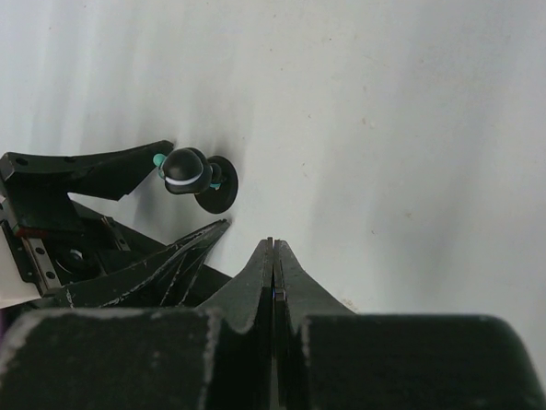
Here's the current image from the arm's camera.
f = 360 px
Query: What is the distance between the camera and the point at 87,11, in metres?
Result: Roughly 0.394 m from the viewpoint.
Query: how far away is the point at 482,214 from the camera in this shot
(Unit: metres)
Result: Depth: 0.192 m.
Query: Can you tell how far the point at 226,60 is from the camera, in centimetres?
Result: Maybe 28.8 cm.
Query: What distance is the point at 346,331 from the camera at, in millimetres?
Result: Maybe 33 mm.
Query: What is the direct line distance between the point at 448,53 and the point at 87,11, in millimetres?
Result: 382 mm
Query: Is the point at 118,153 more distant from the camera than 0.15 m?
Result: Yes.
